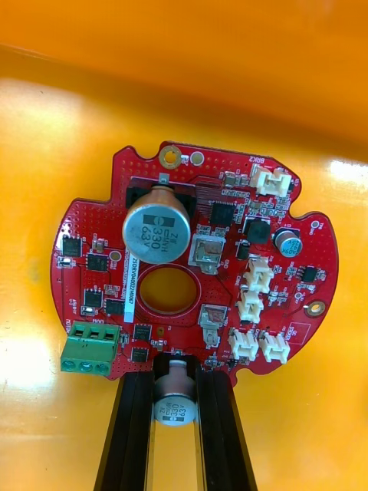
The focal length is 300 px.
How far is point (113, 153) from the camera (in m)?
0.09
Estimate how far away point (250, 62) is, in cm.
9.0
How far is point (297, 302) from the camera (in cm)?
10.3
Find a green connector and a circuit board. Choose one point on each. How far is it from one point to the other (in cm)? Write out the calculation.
Green connector: at (84, 347), depth ≈ 9.5 cm
Circuit board: at (258, 284), depth ≈ 9.6 cm
Offset across the image ≈ 5.9 cm
Depth offset = 9.6 - 9.5 = 0.1 cm
Straight-line distance = √(offset across the image² + depth offset²) = √(5.9² + 0.1²) = 5.9 cm
